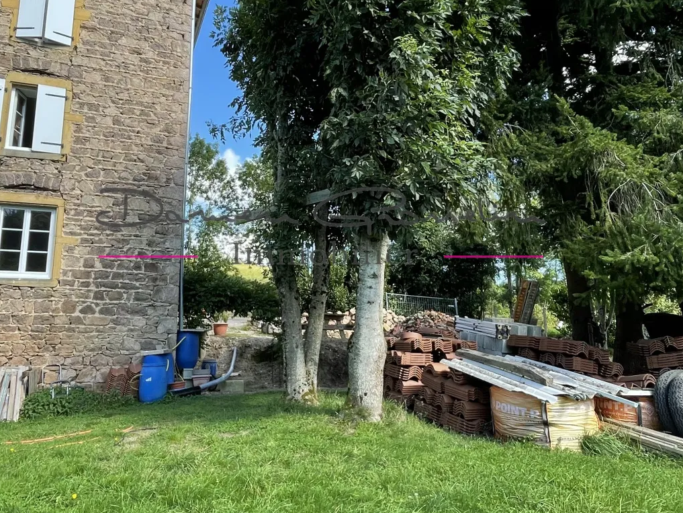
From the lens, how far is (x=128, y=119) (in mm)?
10854

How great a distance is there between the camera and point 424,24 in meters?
6.59

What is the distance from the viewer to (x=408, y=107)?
6472 millimetres

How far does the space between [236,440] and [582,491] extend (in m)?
3.76

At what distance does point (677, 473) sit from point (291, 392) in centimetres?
560

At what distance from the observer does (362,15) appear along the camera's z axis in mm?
6657

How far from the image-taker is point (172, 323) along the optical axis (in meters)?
11.1

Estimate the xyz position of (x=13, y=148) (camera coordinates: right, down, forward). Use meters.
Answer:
(-6.72, -2.21, 9.87)

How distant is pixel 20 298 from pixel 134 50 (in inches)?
231

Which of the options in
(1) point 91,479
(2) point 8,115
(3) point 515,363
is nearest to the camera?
(1) point 91,479

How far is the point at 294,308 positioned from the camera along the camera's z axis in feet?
30.9

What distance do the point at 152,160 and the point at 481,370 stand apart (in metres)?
8.01

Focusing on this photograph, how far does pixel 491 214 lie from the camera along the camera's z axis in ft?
30.5

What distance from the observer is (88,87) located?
10572 mm

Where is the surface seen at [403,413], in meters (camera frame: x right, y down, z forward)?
(0.87, 2.30, 7.81)

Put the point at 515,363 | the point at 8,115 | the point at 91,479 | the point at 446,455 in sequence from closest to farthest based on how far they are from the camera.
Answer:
the point at 91,479
the point at 446,455
the point at 515,363
the point at 8,115

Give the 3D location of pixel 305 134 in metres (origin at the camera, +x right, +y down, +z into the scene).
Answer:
(-0.69, -2.17, 8.80)

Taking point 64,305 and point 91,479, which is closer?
point 91,479

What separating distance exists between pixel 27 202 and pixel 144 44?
434 centimetres

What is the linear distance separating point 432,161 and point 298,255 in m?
3.48

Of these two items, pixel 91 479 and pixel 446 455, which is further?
pixel 446 455

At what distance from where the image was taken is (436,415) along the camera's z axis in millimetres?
8298
